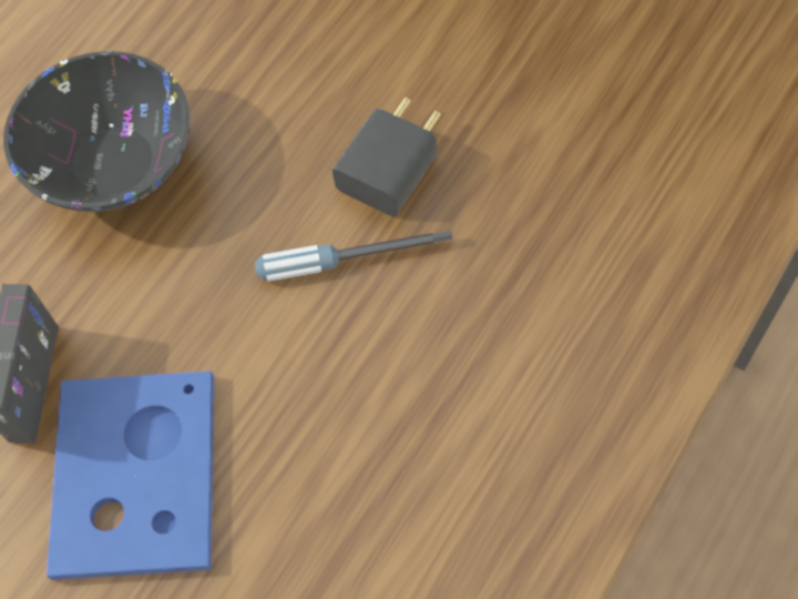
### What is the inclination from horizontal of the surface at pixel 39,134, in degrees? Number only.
50

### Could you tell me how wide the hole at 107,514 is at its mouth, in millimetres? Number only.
17

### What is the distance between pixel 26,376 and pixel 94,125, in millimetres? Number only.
165

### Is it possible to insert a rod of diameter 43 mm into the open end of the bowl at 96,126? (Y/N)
Y.

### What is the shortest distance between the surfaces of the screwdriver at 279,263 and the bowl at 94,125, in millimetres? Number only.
64

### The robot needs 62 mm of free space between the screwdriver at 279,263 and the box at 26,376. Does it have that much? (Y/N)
Y.

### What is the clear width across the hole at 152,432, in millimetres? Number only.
29

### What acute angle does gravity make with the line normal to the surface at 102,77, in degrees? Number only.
57

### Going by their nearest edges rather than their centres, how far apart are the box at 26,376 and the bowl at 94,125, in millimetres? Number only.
52

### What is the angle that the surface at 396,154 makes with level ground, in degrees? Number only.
0

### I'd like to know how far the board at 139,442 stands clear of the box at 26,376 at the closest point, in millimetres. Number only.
9

